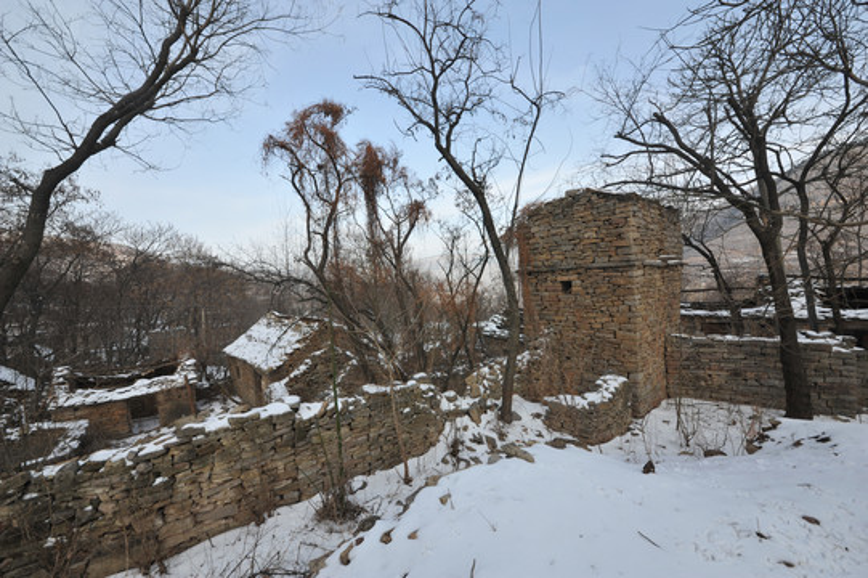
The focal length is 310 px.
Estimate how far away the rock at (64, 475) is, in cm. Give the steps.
Edge pixels: (69, 460), (63, 491)
Physical size ≈ 32.8 cm
Size in pixels = √((69 - 63)² + (491 - 460)²) = 32 px
Distance = focal length · physical size / size in pixels = 310 · 32.8 / 32 = 317.8 cm
